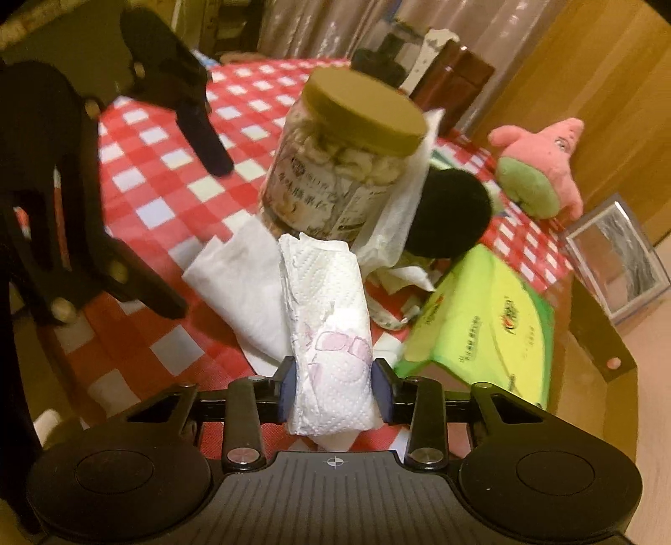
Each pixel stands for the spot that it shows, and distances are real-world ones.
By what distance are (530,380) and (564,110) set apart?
625 mm

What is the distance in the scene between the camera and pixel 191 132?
0.490 feet

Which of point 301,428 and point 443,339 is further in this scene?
point 443,339

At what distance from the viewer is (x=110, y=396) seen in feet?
0.460

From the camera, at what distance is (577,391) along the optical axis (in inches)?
11.55

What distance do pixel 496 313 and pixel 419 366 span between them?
0.062 m

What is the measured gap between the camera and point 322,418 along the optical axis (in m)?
0.126

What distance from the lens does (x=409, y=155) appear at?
189 millimetres

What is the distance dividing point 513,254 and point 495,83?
1.196m

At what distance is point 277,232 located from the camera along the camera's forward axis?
0.240 m

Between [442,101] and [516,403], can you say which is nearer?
[516,403]

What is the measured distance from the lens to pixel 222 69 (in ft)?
1.271

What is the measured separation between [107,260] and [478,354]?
169 millimetres

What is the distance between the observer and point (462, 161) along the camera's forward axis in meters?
0.503

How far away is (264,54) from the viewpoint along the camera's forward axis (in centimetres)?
167.1

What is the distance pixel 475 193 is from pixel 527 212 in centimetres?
38.7

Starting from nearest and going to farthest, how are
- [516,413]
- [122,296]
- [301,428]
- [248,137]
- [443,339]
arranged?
1. [516,413]
2. [122,296]
3. [301,428]
4. [443,339]
5. [248,137]

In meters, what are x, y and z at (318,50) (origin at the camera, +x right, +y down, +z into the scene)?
(-0.095, -1.418, 1.455)

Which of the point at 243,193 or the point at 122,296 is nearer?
the point at 122,296

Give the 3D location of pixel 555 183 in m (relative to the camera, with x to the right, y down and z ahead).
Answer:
(0.388, -0.188, 0.428)

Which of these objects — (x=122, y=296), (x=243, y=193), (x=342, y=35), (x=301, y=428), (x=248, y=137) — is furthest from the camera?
(x=342, y=35)

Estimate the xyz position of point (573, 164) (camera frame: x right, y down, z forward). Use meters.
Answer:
(0.512, -0.271, 0.487)

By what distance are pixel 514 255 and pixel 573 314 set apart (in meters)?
0.122
